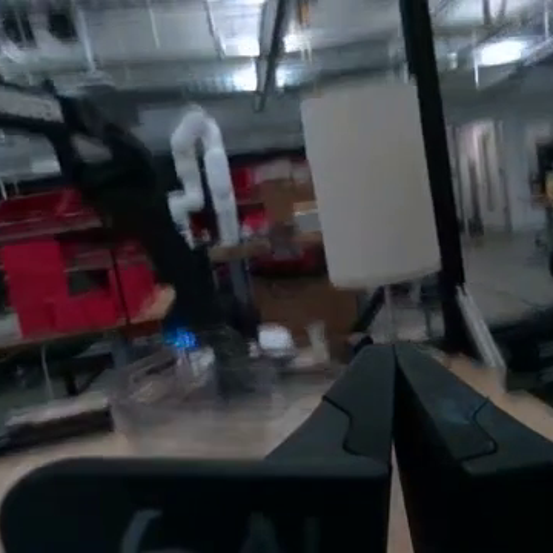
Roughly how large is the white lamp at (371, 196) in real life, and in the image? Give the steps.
Real size ≈ 24.7 cm
Endpoints: (355, 83), (384, 285)
Size in the image = √((384 − 355)² + (285 − 83)²) = 204 px
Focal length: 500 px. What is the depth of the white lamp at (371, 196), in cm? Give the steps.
Distance = focal length × real size ÷ size in the image = 500 × 24.7 ÷ 204 = 60.5 cm
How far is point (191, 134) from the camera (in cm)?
226.2
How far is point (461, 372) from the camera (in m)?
0.75
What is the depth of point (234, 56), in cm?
453.5
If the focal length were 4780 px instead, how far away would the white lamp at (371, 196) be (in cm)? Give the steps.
Distance = focal length × real size ÷ size in the image = 4780 × 24.7 ÷ 204 = 578.8 cm
